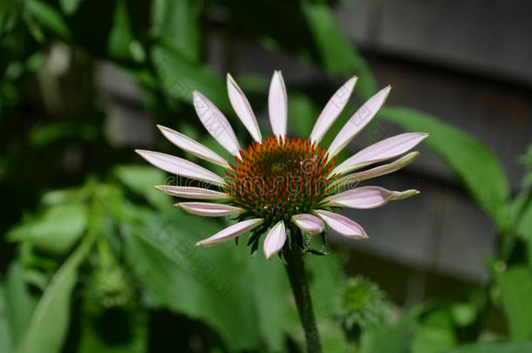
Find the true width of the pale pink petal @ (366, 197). 0.7 centimetres
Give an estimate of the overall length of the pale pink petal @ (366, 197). 3.0 centimetres
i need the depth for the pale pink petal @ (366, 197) 28.2 centimetres
